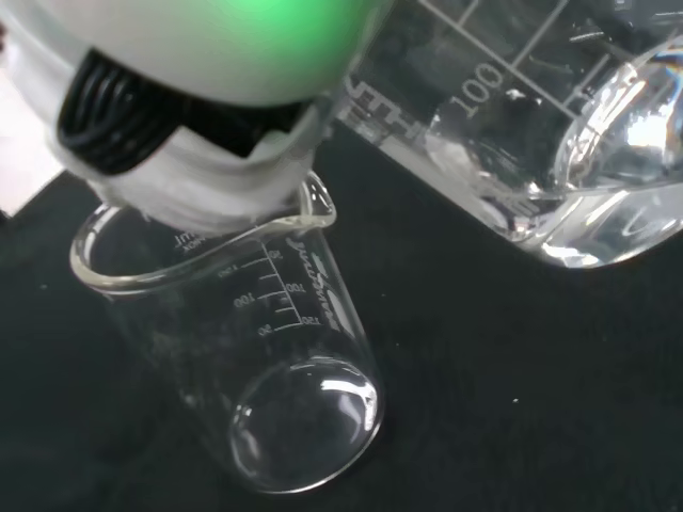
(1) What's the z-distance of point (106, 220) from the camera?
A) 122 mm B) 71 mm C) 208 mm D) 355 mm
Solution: C
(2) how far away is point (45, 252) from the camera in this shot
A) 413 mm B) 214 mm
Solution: A
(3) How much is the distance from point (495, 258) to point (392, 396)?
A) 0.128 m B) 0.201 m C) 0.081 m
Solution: C
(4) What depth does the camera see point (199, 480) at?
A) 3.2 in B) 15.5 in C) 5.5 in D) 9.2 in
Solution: D
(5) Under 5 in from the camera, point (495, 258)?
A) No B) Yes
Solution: A
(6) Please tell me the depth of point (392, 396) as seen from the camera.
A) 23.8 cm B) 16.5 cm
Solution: A
